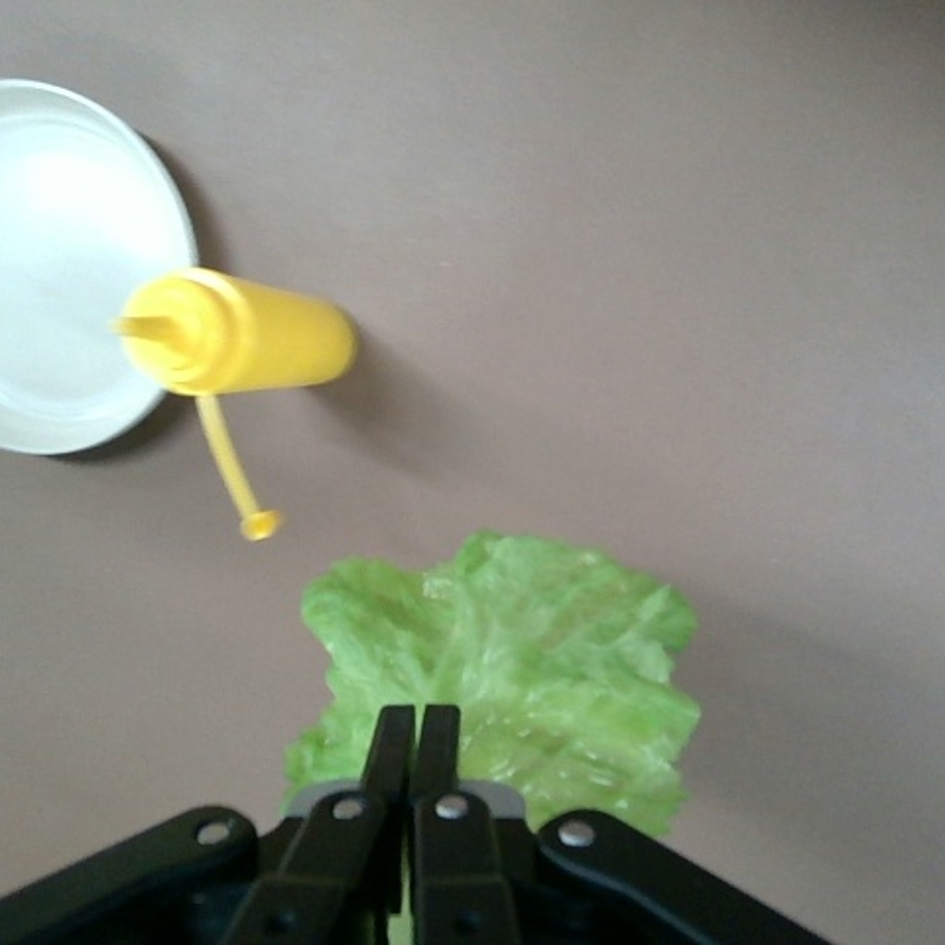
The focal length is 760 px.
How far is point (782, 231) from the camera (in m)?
0.38
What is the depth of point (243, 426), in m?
0.43
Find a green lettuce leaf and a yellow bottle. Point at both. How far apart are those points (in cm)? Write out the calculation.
Green lettuce leaf: pixel (544, 638), depth: about 16.6 cm
Yellow bottle: pixel (207, 333), depth: about 27.2 cm
Gap in the image plane: about 14.0 cm
Depth gap = 27.2 - 16.6 = 10.6 cm
Straight-line distance = sqrt(gap in the image plane^2 + depth gap^2) = sqrt(14.0^2 + 10.6^2) = 17.6 cm
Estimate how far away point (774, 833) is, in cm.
42.8
